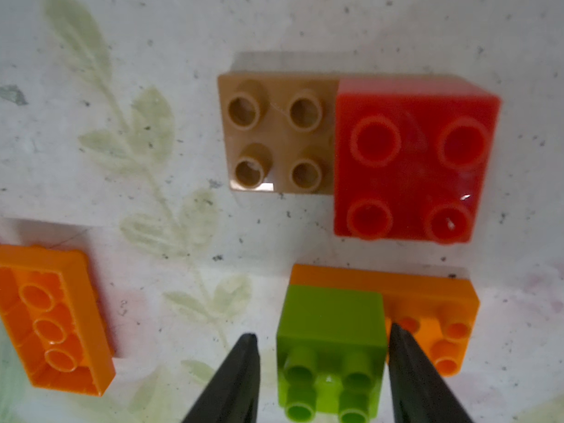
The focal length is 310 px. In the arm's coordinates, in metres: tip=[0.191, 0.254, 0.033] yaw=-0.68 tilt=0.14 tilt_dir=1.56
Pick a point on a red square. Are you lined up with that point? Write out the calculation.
Red square: pixel (413, 126)
Spot straight below the gripper: (323, 349)
Offset right in the picture: about 0.019 m
Offset up in the picture: about 0.068 m
Picture right, in the arm's axes = (cos(yaw), sin(yaw)) = (cos(-0.68), sin(-0.68)) = (0.778, -0.629)
Picture up, in the arm's axes = (-sin(yaw), cos(yaw)) = (0.629, 0.778)
Move = offset right * picture right + offset up * picture up = 0.019 * (0.778, -0.629) + 0.068 * (0.629, 0.778) = (0.058, 0.041) m
Target = tip + move = (0.191, 0.254) + (0.058, 0.041) = (0.249, 0.295) m
Length of the move = sqrt(0.058^2 + 0.041^2) = 0.071 m
Lined up (within 0.02 m)? 0.071 >= 0.02, so no
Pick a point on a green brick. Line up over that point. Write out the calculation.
Green brick: pixel (333, 331)
Spot straight below the gripper: (323, 349)
Offset right in the picture: about 0.004 m
Offset up in the picture: about 0.008 m
Picture right, in the arm's axes = (cos(yaw), sin(yaw)) = (cos(-0.68), sin(-0.68)) = (0.778, -0.629)
Picture up, in the arm's axes = (-sin(yaw), cos(yaw)) = (0.629, 0.778)
Move = offset right * picture right + offset up * picture up = 0.004 * (0.778, -0.629) + 0.008 * (0.629, 0.778) = (0.008, 0.004) m
Target = tip + move = (0.191, 0.254) + (0.008, 0.004) = (0.199, 0.258) m
Length of the move = sqrt(0.008^2 + 0.004^2) = 0.009 m
Lined up already (within 0.02 m)? 0.009 < 0.02, so yes
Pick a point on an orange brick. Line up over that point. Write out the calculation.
Orange brick: pixel (38, 279)
Spot straight below the gripper: (323, 349)
Offset right in the picture: about -0.103 m
Offset up in the picture: about 0.008 m
Picture right, in the arm's axes = (cos(yaw), sin(yaw)) = (cos(-0.68), sin(-0.68)) = (0.778, -0.629)
Picture up, in the arm's axes = (-sin(yaw), cos(yaw)) = (0.629, 0.778)
Move = offset right * picture right + offset up * picture up = -0.103 * (0.778, -0.629) + 0.008 * (0.629, 0.778) = (-0.075, 0.071) m
Target = tip + move = (0.191, 0.254) + (-0.075, 0.071) = (0.116, 0.325) m
Length of the move = sqrt((-0.075)^2 + 0.071^2) = 0.103 m
Lined up already (within 0.02 m)? 0.103 >= 0.02, so no
